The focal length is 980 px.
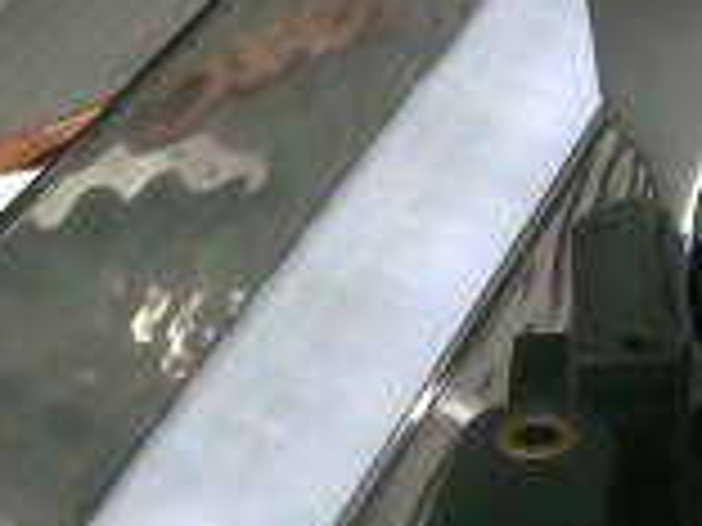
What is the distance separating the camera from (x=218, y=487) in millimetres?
227

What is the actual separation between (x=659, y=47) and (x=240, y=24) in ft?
0.428

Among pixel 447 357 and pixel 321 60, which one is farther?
pixel 321 60

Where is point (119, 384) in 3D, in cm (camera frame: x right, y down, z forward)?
(-4.7, 2.5, 22.3)

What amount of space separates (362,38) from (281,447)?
10.4 cm

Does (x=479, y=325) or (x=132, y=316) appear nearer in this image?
(x=479, y=325)

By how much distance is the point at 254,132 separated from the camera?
0.230 m

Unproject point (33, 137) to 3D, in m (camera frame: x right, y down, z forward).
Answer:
(-0.082, -0.034, 0.286)

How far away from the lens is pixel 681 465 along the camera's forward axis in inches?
3.04

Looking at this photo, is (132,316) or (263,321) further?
(263,321)

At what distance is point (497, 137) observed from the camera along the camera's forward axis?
27.2cm

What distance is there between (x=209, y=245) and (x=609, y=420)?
0.163 metres

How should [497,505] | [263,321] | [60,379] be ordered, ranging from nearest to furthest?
[497,505]
[60,379]
[263,321]

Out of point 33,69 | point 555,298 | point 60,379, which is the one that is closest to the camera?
point 555,298

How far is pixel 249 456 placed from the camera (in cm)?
23.0

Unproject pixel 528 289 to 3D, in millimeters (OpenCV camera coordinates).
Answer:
(29, 4, 158)

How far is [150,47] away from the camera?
324 millimetres

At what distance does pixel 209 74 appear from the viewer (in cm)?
21.0

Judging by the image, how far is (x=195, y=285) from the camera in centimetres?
23.2

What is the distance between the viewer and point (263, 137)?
23.4cm

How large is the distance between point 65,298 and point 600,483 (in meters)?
0.153
